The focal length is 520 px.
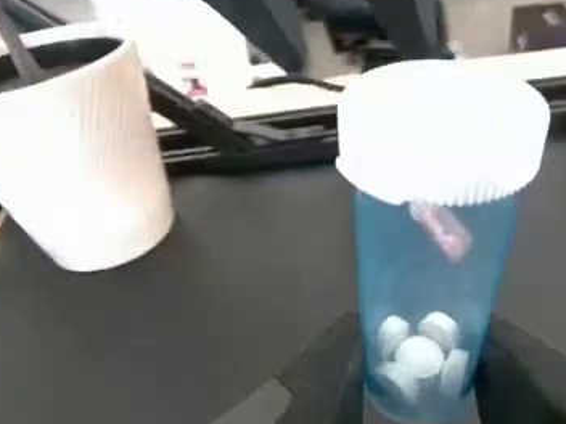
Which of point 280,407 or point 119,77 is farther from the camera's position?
point 119,77

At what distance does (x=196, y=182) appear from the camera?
46.5cm

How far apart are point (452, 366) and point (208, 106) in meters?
0.393

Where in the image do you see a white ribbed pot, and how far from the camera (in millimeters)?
(58, 142), 324 millimeters

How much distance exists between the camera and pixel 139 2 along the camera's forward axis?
6.902ft

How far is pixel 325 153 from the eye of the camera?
450 mm

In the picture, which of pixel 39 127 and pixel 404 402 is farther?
pixel 39 127

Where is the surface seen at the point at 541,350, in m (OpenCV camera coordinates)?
(0.042, 0.022, 0.077)

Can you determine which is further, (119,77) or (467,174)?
(119,77)

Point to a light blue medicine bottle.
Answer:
(434, 297)

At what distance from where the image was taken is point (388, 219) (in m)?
0.069

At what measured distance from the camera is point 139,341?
32.7cm

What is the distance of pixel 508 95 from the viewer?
0.226 feet

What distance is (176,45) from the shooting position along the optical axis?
2.155 m

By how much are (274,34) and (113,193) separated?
0.224 metres

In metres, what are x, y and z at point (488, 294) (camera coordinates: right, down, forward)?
(0.032, 0.013, 0.077)

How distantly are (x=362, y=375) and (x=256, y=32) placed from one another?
12.5 centimetres

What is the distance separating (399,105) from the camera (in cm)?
7.1

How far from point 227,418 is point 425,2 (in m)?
0.160
